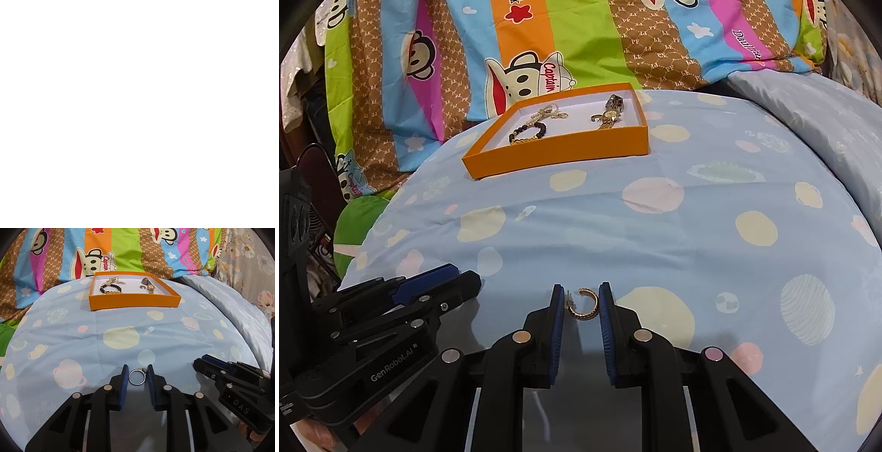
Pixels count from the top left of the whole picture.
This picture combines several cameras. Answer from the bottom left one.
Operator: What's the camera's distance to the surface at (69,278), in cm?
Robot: 32.9cm or so.
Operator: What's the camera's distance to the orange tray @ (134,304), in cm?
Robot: 20.8cm or so.
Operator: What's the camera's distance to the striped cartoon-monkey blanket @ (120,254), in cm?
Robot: 36.9cm or so.
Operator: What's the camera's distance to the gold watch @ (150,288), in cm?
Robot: 28.2cm or so.
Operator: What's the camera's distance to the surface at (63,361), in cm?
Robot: 11.7cm or so.
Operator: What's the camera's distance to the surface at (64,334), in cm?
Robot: 14.6cm or so.
